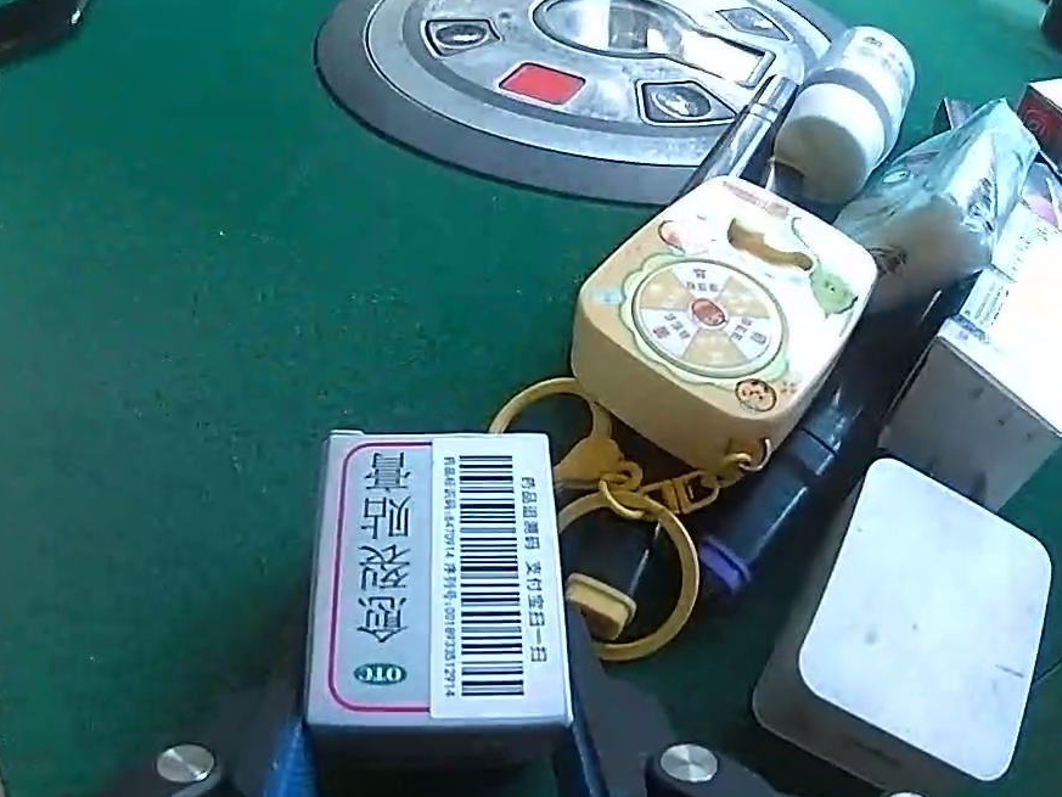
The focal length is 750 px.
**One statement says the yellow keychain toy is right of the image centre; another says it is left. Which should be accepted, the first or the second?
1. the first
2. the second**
1

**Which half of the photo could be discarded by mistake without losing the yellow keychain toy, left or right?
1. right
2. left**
2

